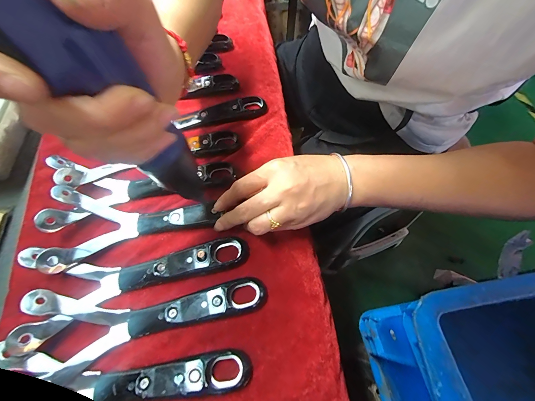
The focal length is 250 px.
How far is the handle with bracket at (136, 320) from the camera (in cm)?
22.6
